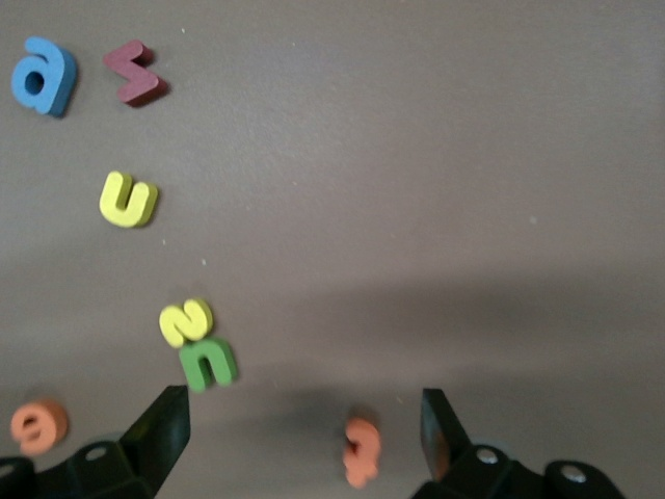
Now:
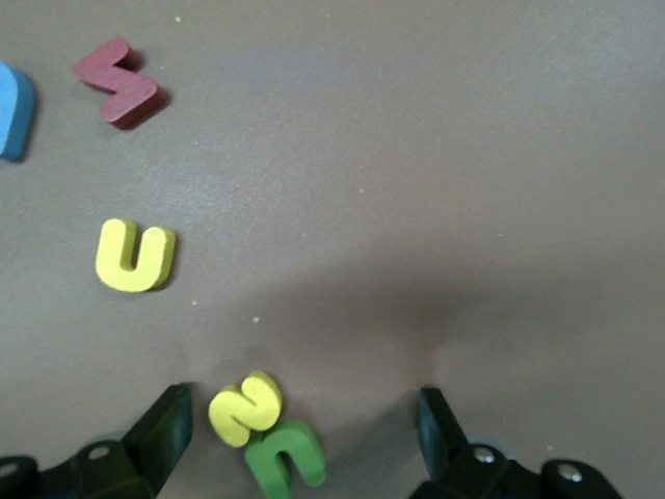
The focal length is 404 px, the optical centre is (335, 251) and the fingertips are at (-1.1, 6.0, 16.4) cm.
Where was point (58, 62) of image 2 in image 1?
[96, 50]
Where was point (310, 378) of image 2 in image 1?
[235, 312]
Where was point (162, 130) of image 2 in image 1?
[161, 112]
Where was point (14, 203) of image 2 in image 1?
[53, 147]
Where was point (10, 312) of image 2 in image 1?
[42, 223]
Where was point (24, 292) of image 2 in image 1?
[52, 211]
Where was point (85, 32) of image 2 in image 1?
[117, 30]
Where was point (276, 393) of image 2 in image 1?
[207, 316]
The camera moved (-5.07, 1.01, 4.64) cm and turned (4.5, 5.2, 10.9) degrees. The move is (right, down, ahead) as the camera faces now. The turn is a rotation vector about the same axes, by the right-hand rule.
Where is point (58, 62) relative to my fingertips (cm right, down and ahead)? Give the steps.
Match in image 1: (96, 50)
Lens distortion: small
Corrected for the turn = (96, 50) rotated by (-4.5, -5.2, -10.9) degrees = (20, 130)
Parallax in y = 130 − 62 = 68 px
Pixels from centre = 130 − 251 = -121 px
Depth = (focal length × move down − pixels from centre × move ahead) ÷ parallax = (404 × 1.01 − (-121) × 4.64) ÷ 68 = (408.04 − (-561.44)) ÷ 68 = 969.48 ÷ 68 = 14.3 cm
Right of the camera ≈ -10.0 cm
Down from the camera ≈ -6.7 cm
From the fingertips = (right, down, depth) − fingertips = (-10.0, -6.7, 14.3) − (-1.1, 6.0, 16.4) = (-8.9, -12.7, -2.1) cm
Between the fingers? no
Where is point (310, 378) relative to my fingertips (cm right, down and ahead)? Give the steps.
Match in image 1: (235, 312)
Lens distortion: small
Corrected for the turn = (235, 312) rotated by (-4.5, -5.2, -10.9) degrees = (210, 369)
Parallax in x = 210 − 310 = -100 px
Pixels from centre = 210 − 335 = -125 px
Depth = (focal length × move right − pixels from centre × move ahead) ÷ parallax = (404 × (-5.07) − (-125) × 4.64) ÷ (-100) = (-2048.28 − (-580)) ÷ (-100) = -1468.28 ÷ (-100) = 14.7 cm
Right of the camera = (x − centre x) × depth ÷ focal length = (310 − 335) × 14.7 ÷ 404 = -0.9 cm
Down from the camera = (y − centre y) × depth ÷ focal length = (378 − 251) × 14.7 ÷ 404 = 4.6 cm
From the fingertips = (right, down, depth) − fingertips = (-0.9, 4.6, 14.7) − (-1.1, 6.0, 16.4) = (0.2, -1.4, -1.7) cm
Between the fingers? maybe
